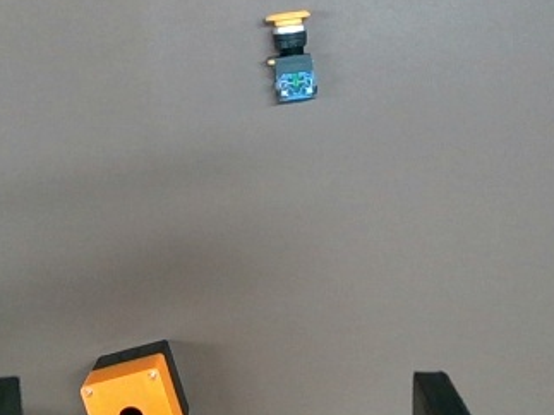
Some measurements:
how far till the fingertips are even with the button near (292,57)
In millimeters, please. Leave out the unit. 420
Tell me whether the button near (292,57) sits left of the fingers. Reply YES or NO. NO
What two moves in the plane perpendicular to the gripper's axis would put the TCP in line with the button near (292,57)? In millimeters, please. right: 41, up: 87
